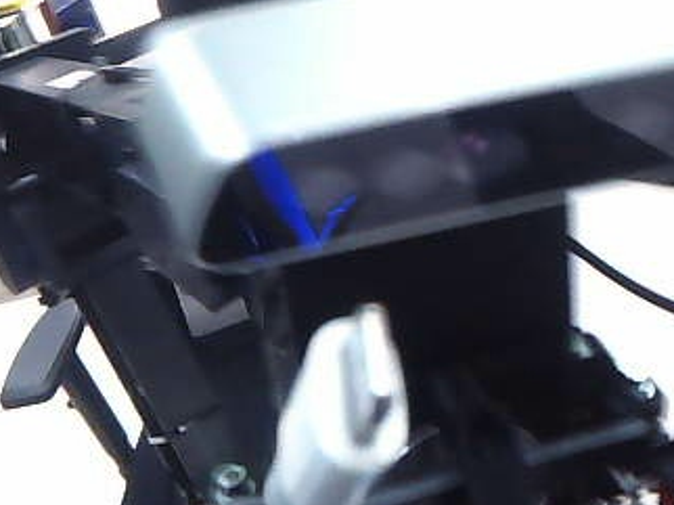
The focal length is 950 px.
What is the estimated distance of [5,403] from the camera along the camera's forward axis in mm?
1473

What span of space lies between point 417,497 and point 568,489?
0.029 meters

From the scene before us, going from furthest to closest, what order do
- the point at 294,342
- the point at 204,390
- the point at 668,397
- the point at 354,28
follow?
the point at 668,397
the point at 204,390
the point at 294,342
the point at 354,28

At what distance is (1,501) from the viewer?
9.435 ft

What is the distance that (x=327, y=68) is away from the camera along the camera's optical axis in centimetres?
10.3

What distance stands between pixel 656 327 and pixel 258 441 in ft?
1.510

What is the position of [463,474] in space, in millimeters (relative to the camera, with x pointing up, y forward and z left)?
(-34, 149, -20)

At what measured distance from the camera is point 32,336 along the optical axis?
1.602 metres

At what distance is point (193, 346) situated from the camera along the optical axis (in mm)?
513

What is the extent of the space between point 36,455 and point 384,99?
10.242 ft

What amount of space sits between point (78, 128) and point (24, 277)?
179 millimetres

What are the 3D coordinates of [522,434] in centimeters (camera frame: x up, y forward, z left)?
(-3.1, 16.3, -3.1)

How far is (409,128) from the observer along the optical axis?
0.341ft

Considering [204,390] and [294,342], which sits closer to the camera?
[294,342]

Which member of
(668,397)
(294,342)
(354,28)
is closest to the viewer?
(354,28)

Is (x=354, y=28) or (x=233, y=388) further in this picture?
(x=233, y=388)

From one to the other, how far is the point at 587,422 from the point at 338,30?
0.092m

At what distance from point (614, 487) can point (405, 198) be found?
0.080 m

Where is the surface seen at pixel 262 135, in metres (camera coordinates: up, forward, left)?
(0.013, 0.102, 0.008)

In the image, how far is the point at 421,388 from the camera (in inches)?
6.67

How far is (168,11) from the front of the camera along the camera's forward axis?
182 millimetres

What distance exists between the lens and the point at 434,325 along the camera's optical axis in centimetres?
17.0
